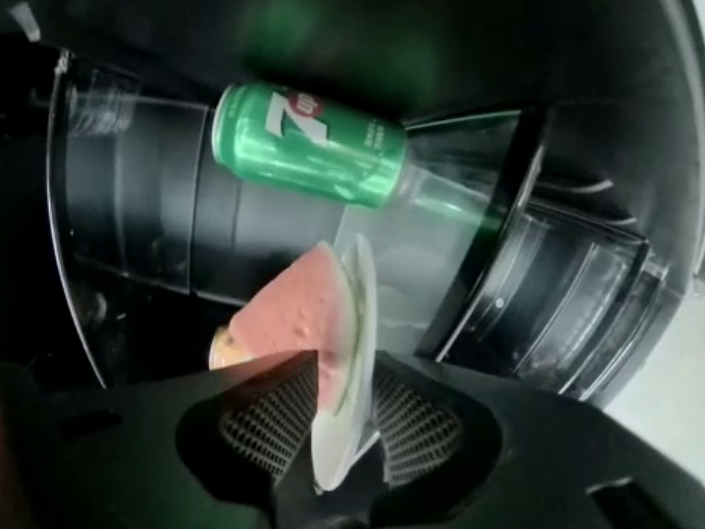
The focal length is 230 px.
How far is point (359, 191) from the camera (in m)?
0.129
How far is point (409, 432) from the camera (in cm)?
6.9
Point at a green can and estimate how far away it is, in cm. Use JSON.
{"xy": [307, 142], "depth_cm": 11.0}
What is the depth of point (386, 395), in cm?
8.5
